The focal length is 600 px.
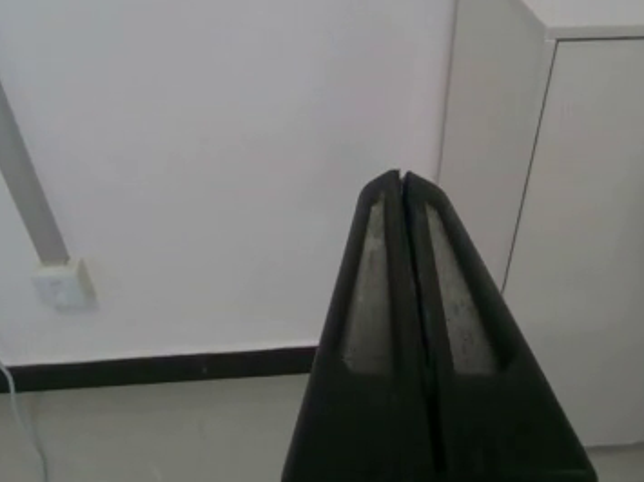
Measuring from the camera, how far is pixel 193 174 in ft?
3.040

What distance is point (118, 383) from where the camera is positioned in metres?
1.232

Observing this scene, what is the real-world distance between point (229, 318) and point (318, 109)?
471mm

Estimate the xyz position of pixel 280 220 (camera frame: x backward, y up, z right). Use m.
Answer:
(-0.995, 0.036, -0.069)

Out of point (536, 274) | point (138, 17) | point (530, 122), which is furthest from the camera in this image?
point (138, 17)

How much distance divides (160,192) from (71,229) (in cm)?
16.9

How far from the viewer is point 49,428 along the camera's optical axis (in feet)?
3.901

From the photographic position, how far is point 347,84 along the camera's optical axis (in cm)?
84.0

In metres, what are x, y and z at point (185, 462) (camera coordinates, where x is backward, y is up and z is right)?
(-1.130, -0.413, -0.252)

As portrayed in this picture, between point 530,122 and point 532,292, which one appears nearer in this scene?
point 530,122

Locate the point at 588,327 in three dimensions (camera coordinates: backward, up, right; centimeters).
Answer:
(-72.2, -10.7, 33.3)

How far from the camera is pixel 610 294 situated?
0.682 m

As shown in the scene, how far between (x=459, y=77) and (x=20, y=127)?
0.624m

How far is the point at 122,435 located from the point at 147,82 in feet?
2.311

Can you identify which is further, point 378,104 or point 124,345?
point 124,345

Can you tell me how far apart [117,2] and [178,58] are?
0.331 ft

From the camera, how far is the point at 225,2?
76.0 centimetres

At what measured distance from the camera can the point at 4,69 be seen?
0.805 m

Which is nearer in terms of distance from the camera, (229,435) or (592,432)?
(592,432)

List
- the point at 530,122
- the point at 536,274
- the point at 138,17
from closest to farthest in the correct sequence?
1. the point at 530,122
2. the point at 536,274
3. the point at 138,17

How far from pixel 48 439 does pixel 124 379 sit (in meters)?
0.170

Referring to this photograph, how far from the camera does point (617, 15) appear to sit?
0.478 meters

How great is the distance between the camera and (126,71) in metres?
0.814
